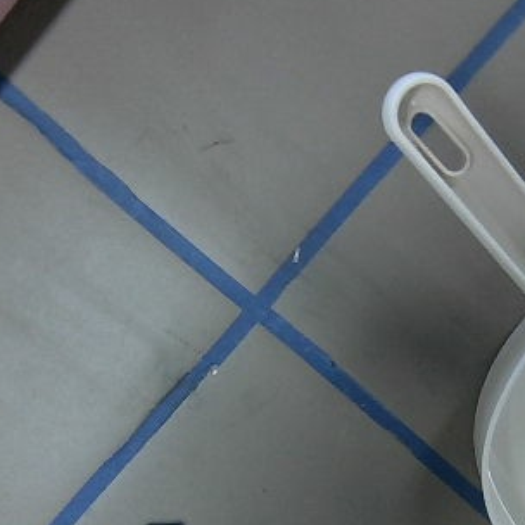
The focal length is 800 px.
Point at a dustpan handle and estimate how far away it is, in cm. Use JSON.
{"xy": [472, 175], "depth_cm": 42.3}
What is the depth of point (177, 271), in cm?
41.3
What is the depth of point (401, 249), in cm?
42.4
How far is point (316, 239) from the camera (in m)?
0.419
